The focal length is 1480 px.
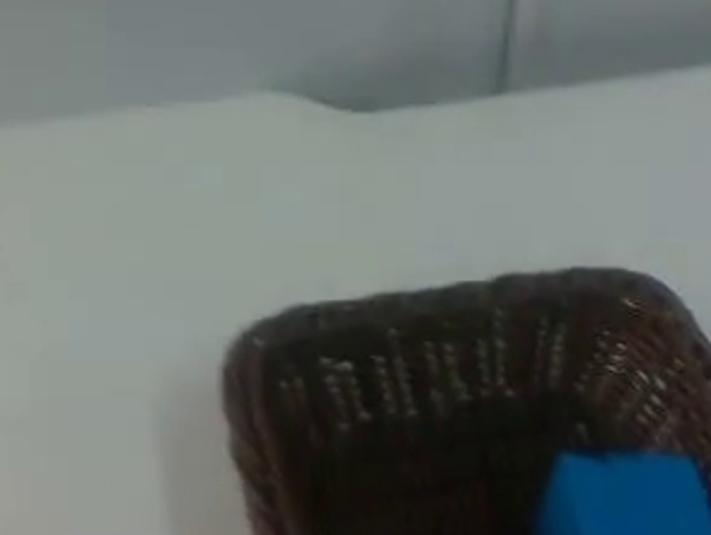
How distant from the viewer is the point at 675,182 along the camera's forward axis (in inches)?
29.79

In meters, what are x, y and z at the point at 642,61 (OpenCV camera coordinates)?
(0.160, -0.116, 0.853)

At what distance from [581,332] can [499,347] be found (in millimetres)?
34

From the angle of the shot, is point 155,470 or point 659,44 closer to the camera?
point 155,470

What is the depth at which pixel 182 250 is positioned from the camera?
2.304 feet

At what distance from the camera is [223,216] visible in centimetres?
71.9

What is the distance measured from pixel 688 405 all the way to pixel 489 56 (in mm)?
289

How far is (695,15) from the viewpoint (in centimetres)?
83.8

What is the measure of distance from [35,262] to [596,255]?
266mm

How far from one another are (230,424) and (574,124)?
312mm

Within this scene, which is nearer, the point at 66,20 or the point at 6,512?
the point at 6,512

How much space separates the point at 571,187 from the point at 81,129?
0.251 meters

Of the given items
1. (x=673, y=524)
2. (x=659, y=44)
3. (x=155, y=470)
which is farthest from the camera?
(x=659, y=44)

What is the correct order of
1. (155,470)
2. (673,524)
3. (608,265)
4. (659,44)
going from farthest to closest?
(659,44) > (608,265) > (155,470) > (673,524)

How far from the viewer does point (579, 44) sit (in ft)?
2.717

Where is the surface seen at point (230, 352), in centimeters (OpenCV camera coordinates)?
(-4.8, 3.3, 57.4)

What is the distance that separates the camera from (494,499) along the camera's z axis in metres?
0.602

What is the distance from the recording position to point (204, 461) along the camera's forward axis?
619mm

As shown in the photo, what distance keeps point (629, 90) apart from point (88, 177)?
0.957ft

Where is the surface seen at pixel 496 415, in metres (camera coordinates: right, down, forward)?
(0.059, 0.061, 0.624)

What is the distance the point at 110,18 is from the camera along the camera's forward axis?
725mm

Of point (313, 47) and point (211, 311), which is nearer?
point (211, 311)

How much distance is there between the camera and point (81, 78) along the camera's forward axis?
0.748 metres
